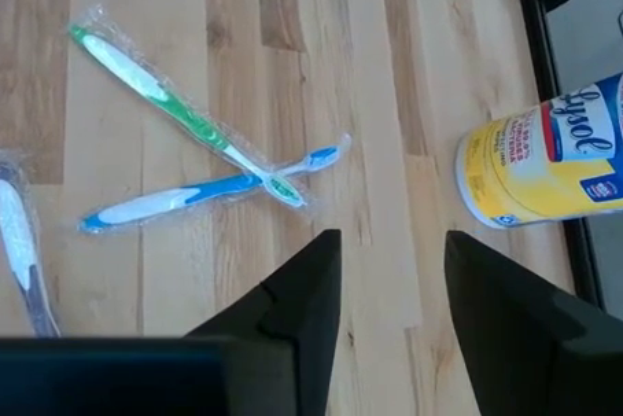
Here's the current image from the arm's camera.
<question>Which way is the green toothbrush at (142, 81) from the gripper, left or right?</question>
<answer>Left</answer>
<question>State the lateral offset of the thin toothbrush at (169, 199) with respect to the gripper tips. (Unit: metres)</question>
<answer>Left by 0.128 metres</answer>
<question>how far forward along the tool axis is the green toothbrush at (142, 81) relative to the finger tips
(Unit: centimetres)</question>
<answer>19.8 centimetres</answer>
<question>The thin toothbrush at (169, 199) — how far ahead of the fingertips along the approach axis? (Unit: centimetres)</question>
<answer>16.8 centimetres</answer>
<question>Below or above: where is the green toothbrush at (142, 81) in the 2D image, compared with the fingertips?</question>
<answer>Above</answer>
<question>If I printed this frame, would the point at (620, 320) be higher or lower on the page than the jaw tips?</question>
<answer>Lower</answer>
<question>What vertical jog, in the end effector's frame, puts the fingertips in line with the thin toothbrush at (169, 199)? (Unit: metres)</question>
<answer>Down by 0.062 metres</answer>
